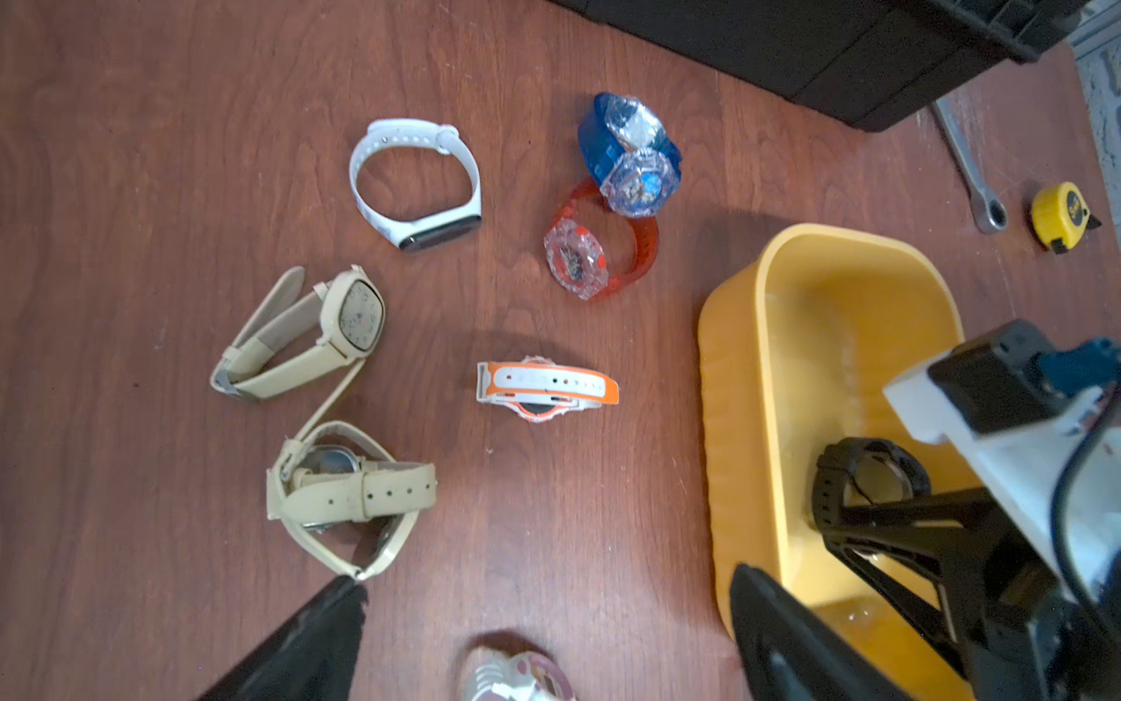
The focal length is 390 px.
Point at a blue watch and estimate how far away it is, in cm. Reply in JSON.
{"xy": [632, 156], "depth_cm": 20.6}
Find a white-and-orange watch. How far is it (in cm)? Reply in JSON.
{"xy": [539, 388], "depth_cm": 18.3}
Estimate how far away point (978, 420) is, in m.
0.14
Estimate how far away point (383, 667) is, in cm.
18.0
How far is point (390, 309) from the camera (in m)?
0.20
